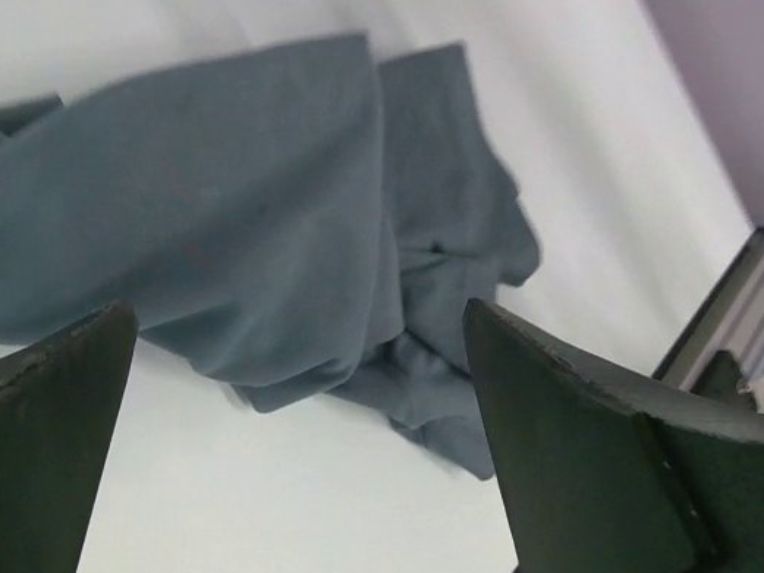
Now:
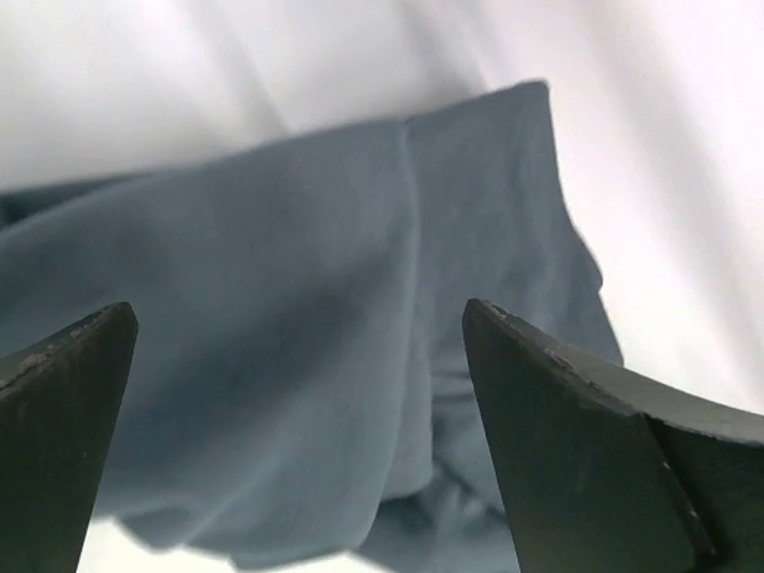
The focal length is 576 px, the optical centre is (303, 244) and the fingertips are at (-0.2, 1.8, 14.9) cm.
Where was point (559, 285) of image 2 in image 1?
[486, 191]
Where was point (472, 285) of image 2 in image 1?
[423, 186]
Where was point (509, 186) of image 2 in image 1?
[443, 117]
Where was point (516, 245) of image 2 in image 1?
[452, 160]
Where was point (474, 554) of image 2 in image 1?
[441, 398]
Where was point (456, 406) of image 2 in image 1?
[418, 277]
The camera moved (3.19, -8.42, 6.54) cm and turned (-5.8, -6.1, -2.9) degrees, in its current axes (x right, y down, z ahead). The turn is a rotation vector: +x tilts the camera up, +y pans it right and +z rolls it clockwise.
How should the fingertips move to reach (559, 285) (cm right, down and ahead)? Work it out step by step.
In image 1: (486, 191)
Lens distortion: small
Corrected for the turn = (486, 191) rotated by (5.8, 6.1, 2.9) degrees = (564, 139)
Parallax in y = 139 - 285 = -146 px
Pixels from centre = 139 - 244 = -105 px
Depth = (focal length · move down - pixels from centre · move ahead) / parallax = (576 · (-8.42) - (-105) · 6.54) / (-146) = (-4849.92 - (-686.7)) / (-146) = -4163.22 / (-146) = 28.5 cm
Right of the camera = (x - centre x) · depth / focal length = (559 - 303) · 28.5 / 576 = 12.7 cm
Down from the camera = (y - centre y) · depth / focal length = (285 - 244) · 28.5 / 576 = 2.0 cm
From the fingertips = (right, down, depth) - fingertips = (12.7, 2.0, 28.5) - (-0.2, 1.8, 14.9) = (12.9, 0.2, 13.6) cm
Between the fingers? no
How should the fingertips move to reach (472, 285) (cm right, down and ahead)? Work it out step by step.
In image 1: (423, 186)
Lens distortion: small
Corrected for the turn = (423, 186) rotated by (5.8, 6.1, 2.9) degrees = (496, 132)
Parallax in y = 132 - 285 = -153 px
Pixels from centre = 132 - 244 = -112 px
Depth = (focal length · move down - pixels from centre · move ahead) / parallax = (576 · (-8.42) - (-112) · 6.54) / (-153) = (-4849.92 - (-732.48)) / (-153) = -4117.44 / (-153) = 26.9 cm
Right of the camera = (x - centre x) · depth / focal length = (472 - 303) · 26.9 / 576 = 7.9 cm
Down from the camera = (y - centre y) · depth / focal length = (285 - 244) · 26.9 / 576 = 1.9 cm
From the fingertips = (right, down, depth) - fingertips = (7.9, 1.9, 26.9) - (-0.2, 1.8, 14.9) = (8.1, 0.1, 12.0) cm
Between the fingers? no
